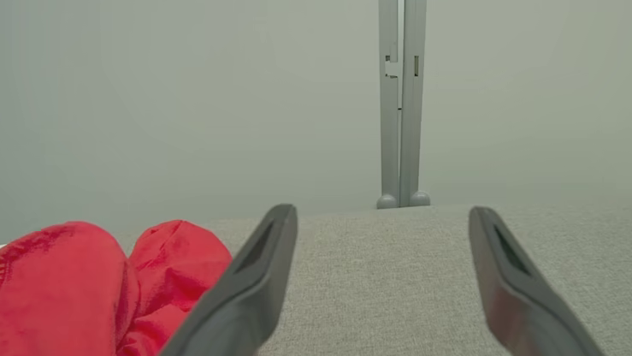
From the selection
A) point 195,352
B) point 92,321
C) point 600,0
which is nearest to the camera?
point 195,352

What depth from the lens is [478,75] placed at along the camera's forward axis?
0.73 m

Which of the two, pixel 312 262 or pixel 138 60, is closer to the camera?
pixel 312 262

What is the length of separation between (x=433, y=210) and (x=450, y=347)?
9.12 inches

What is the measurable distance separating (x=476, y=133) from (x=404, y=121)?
0.14 meters

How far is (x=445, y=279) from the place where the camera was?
0.34m

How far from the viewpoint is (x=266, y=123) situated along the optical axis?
759 millimetres

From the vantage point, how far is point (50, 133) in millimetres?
761

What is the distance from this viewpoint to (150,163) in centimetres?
78.4

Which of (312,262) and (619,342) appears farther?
(312,262)

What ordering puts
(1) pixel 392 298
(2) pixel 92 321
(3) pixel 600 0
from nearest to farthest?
(2) pixel 92 321, (1) pixel 392 298, (3) pixel 600 0

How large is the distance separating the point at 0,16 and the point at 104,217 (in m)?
0.36

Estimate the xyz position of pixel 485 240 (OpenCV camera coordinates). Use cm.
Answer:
(3.8, 1.4, 9.0)

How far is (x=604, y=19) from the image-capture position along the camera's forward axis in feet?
2.26

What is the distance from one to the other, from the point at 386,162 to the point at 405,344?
53.8cm

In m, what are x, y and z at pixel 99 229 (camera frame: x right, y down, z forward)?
(-0.164, 0.040, 0.339)

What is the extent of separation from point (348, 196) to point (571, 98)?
466mm

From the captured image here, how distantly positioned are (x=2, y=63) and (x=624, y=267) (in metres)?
0.89

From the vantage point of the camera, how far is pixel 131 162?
78.4 cm

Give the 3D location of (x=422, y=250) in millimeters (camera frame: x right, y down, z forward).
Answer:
(100, 68, 384)

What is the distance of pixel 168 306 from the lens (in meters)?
0.29

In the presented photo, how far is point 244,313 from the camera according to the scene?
77mm

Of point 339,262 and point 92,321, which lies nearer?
point 92,321
